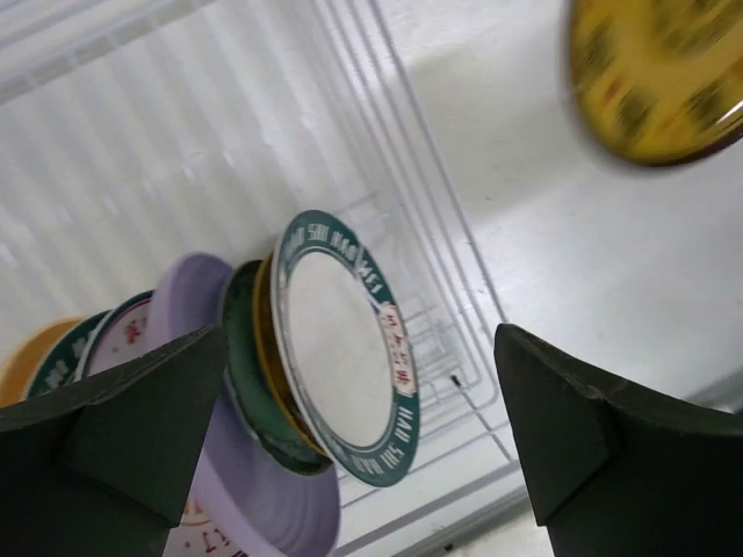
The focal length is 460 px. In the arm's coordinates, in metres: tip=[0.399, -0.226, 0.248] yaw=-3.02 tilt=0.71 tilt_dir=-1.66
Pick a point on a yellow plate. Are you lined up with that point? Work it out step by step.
Yellow plate: pixel (656, 76)
Where the gripper would land if lowered vertically: (324, 262)
Gap right in the picture ≈ 0.270 m
Gap up in the picture ≈ 0.135 m
Picture right, in the arm's axes = (cos(yaw), sin(yaw)) = (cos(-3.02), sin(-3.02)) = (-0.993, -0.121)
Picture up, in the arm's axes = (-sin(yaw), cos(yaw)) = (0.121, -0.993)
Move = gap right × picture right + gap up × picture up = 0.270 × (-0.993, -0.121) + 0.135 × (0.121, -0.993) = (-0.252, -0.167) m
Target = tip + move = (0.399, -0.226) + (-0.252, -0.167) = (0.147, -0.393) m
Length of the move = √((-0.252)² + (-0.167)²) = 0.302 m
Lined up (within 0.02 m)? 0.302 ≥ 0.02, so no
